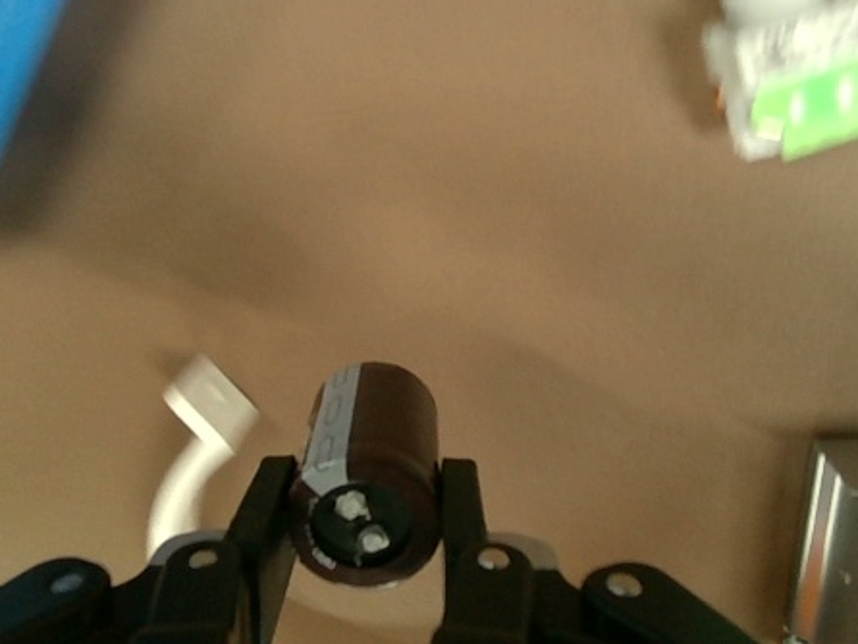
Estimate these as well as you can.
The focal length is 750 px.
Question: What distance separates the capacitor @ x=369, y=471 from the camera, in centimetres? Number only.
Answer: 14.1

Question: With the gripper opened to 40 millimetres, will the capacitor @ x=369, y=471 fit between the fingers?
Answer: Yes.

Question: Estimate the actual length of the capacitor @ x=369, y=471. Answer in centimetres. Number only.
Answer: 4.9

